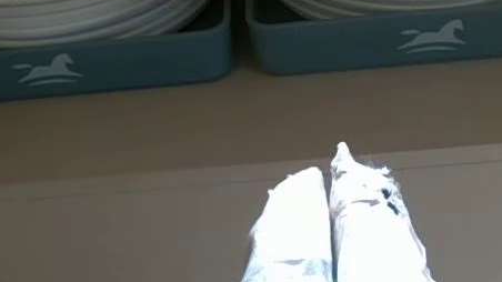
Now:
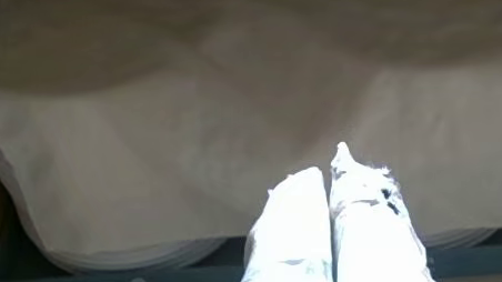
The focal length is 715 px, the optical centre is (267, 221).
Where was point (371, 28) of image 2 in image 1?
out of view
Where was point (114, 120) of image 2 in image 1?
out of view
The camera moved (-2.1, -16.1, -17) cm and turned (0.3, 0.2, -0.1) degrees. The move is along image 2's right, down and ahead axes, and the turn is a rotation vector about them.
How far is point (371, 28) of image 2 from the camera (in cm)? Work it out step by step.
Match in image 1: out of view, so can't triangulate
Depth ≈ 52.7 cm
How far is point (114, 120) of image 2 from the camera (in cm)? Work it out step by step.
Match in image 1: out of view, so can't triangulate
Depth ≈ 52.5 cm
